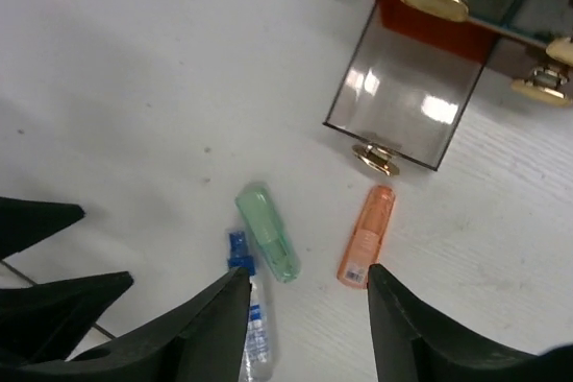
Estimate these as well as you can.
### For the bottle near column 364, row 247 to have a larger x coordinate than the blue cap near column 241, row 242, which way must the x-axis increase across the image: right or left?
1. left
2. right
2.

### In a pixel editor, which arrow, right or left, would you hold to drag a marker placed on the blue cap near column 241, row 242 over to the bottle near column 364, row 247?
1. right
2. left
1.

